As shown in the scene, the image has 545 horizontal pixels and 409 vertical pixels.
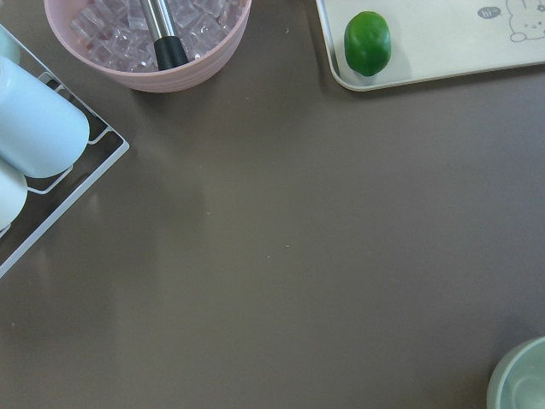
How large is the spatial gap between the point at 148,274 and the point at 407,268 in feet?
0.869

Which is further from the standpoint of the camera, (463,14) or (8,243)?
(463,14)

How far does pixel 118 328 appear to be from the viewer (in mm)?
395

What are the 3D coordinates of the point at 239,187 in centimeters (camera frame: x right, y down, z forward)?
(-3.6, -1.8, 42.6)

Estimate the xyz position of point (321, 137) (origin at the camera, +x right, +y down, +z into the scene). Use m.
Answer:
(0.054, -0.074, 0.437)

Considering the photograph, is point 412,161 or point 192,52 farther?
point 412,161

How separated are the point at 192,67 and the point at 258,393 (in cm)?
31.1

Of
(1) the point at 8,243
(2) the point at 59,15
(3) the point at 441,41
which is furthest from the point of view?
(3) the point at 441,41

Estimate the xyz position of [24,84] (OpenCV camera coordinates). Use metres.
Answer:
(-0.180, -0.087, 0.289)

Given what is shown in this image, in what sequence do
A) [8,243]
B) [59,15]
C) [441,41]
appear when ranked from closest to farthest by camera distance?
1. [59,15]
2. [8,243]
3. [441,41]

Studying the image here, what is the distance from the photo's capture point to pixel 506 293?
40.0 centimetres

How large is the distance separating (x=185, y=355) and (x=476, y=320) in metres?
0.291

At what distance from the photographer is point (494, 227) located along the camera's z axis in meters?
0.415

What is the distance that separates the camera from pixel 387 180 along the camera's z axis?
42.6 centimetres

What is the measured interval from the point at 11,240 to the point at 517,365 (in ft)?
1.698

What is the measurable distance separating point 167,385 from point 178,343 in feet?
0.130

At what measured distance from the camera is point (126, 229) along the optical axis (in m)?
0.417

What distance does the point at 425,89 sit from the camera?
44.9cm

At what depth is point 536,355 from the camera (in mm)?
367

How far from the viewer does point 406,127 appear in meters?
0.440

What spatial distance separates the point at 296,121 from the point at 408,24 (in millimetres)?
180

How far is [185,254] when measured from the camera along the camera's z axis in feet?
1.348
